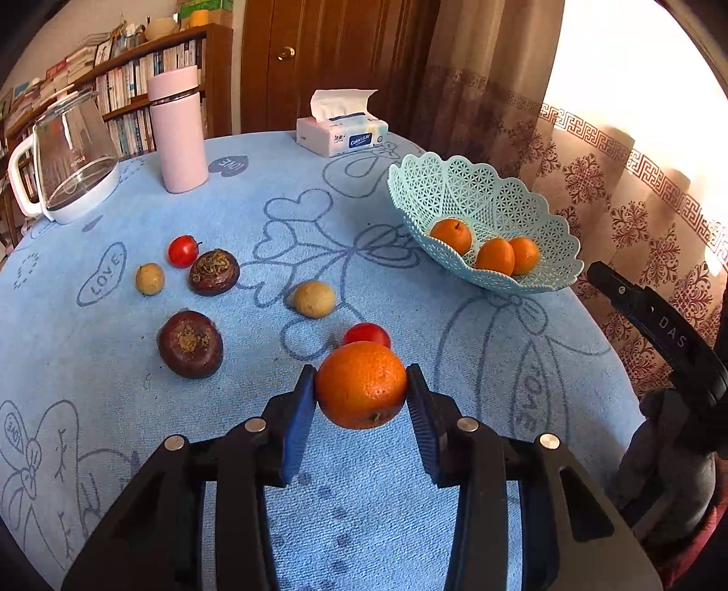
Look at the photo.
The orange @ [362, 378] has a depth from the camera of 4 inches.
The z-distance from the camera to the cherry tomato @ [365, 331] is 7 inches.
